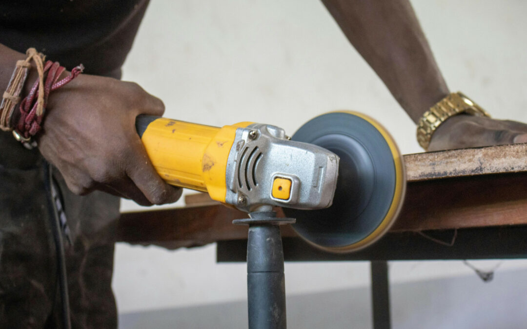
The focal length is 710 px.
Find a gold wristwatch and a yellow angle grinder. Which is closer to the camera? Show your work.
Gold wristwatch: pixel (445, 113), depth ≈ 81.1 cm
Yellow angle grinder: pixel (290, 172), depth ≈ 56.5 cm
Comparison: 56.5 < 81.1
Closer: yellow angle grinder
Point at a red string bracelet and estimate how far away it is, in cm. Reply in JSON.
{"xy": [40, 101], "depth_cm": 62.7}
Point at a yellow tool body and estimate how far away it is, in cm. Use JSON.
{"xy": [240, 163], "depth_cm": 58.3}
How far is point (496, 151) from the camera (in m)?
0.592
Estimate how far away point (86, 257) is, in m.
0.909
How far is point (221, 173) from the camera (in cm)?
59.5
